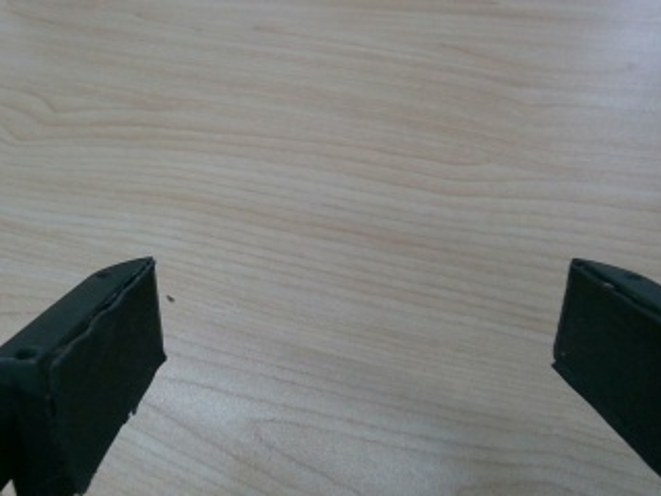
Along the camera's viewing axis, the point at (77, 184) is 0.196 meters out.
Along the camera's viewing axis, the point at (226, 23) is 0.282 meters out.
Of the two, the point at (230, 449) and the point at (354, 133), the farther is the point at (354, 133).
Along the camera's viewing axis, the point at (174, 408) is 0.132 meters out.
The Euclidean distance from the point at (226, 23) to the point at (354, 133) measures 0.141 meters.
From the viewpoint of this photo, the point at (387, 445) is 0.123 meters away.
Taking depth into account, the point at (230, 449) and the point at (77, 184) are 0.140 meters apart.
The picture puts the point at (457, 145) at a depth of 0.197 meters.
